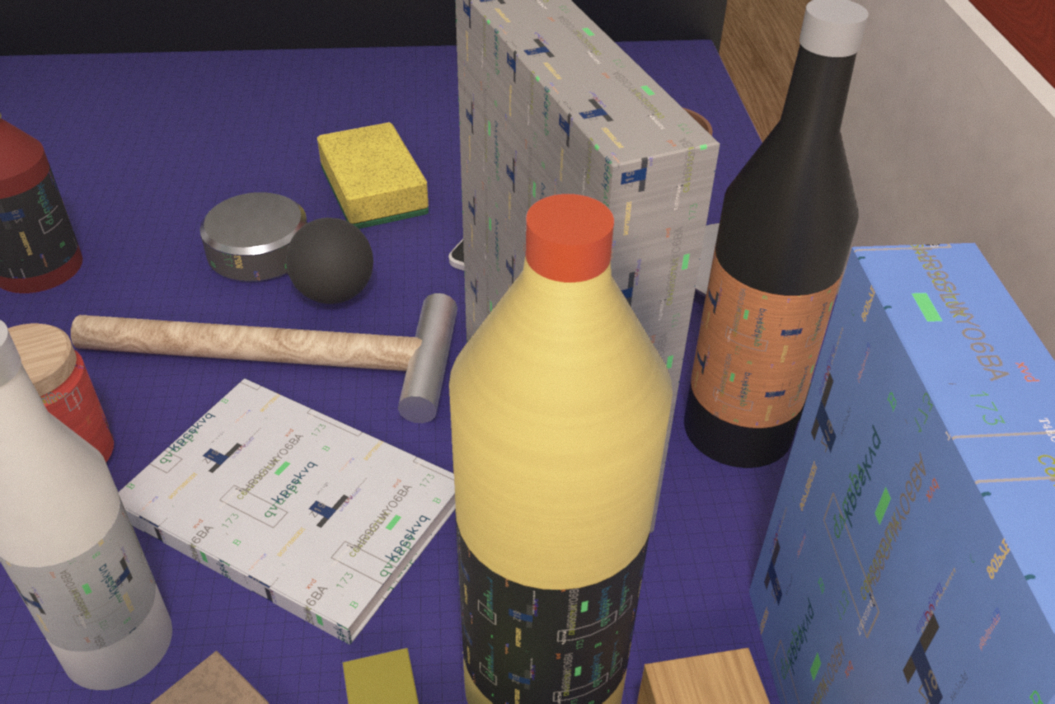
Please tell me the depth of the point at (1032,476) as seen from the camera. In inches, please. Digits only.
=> 12.8
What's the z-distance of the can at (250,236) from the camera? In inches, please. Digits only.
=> 31.0
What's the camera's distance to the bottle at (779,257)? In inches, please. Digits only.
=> 21.5
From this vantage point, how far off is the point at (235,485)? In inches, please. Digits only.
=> 24.7
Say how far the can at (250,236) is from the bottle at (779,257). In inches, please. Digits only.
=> 17.1
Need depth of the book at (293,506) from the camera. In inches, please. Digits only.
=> 24.2
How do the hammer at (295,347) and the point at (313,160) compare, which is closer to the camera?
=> hammer at (295,347)
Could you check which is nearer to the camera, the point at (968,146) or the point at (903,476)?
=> point at (903,476)
